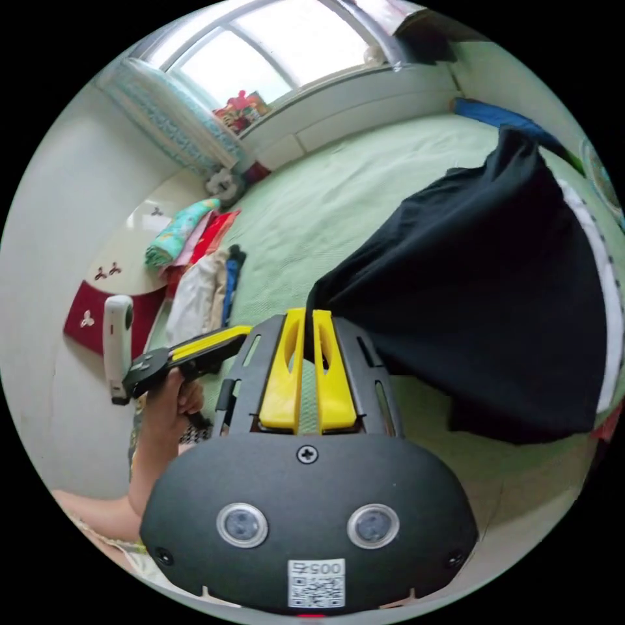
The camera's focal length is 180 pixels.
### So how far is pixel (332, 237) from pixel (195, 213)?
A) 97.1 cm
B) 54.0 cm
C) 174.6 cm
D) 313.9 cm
A

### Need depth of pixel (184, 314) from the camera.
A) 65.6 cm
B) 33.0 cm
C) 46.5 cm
C

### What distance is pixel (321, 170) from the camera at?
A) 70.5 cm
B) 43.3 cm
A

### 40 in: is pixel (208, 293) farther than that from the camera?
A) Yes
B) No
B

